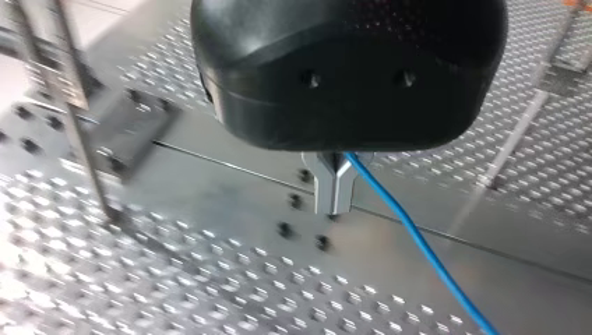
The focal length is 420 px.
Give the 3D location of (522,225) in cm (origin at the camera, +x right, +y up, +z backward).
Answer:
(18.7, -4.1, -35.7)

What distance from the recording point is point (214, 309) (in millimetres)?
270

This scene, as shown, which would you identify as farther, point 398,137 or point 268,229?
point 268,229

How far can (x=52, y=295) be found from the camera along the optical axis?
10.33 inches

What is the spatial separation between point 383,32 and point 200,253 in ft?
0.825

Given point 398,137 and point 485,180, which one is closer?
point 398,137

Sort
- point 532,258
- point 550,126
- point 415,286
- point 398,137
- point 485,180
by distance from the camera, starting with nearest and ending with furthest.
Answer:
point 398,137 < point 415,286 < point 532,258 < point 485,180 < point 550,126

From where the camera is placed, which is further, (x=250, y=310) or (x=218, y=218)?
(x=218, y=218)

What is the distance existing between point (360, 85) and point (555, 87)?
0.282 meters

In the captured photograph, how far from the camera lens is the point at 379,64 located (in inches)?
3.01

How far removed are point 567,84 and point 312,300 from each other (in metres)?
0.232

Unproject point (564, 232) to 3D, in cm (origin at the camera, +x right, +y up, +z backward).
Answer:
(22.3, -4.7, -35.8)

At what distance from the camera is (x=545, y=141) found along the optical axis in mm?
439

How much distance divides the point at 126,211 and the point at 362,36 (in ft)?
0.917

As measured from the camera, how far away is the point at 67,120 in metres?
0.239

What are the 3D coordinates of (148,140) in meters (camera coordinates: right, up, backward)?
(-0.127, 0.031, -0.358)

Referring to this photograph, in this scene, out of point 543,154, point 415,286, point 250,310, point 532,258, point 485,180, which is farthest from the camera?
point 543,154

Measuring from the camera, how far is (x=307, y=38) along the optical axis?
72mm

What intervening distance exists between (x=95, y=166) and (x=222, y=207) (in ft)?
0.309

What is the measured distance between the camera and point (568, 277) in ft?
1.075

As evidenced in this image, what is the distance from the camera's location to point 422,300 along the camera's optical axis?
29.5 centimetres

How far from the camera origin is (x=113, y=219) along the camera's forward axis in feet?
0.996

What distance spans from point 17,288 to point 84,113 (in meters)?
0.165
